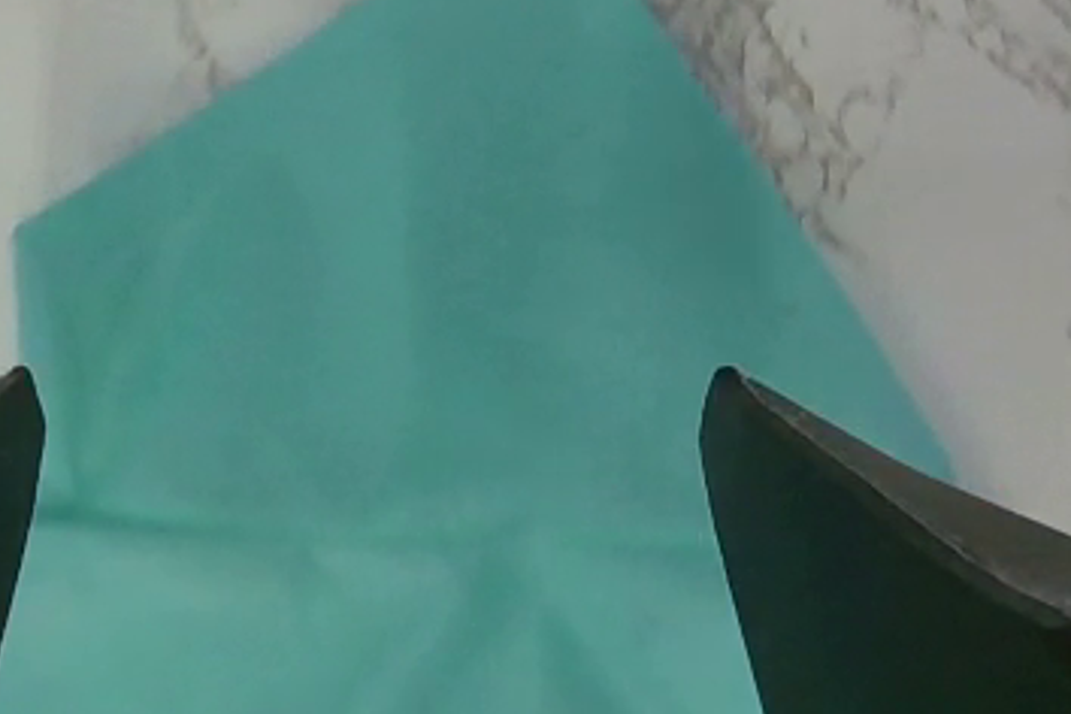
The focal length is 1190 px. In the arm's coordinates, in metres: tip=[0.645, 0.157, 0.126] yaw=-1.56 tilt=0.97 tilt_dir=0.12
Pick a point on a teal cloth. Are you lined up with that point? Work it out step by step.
Teal cloth: pixel (376, 679)
Going straight down, the gripper lands at: (449, 391)
Offset right in the picture ≈ -0.017 m
Offset up in the picture ≈ -0.060 m
Picture right, in the arm's axes = (cos(yaw), sin(yaw)) = (cos(-1.56), sin(-1.56)) = (0.011, -1.000)
Picture up, in the arm's axes = (-sin(yaw), cos(yaw)) = (1.000, 0.011)
Move = offset right × picture right + offset up × picture up = -0.017 × (0.011, -1.000) + (-0.060) × (1.000, 0.011) = (-0.060, 0.016) m
Goal = tip + move = (0.645, 0.157) + (-0.060, 0.016) = (0.585, 0.173) m
Distance to move = √((-0.060)² + 0.016²) = 0.062 m
Lined up (within 0.02 m)? 0.062 ≥ 0.02, so no
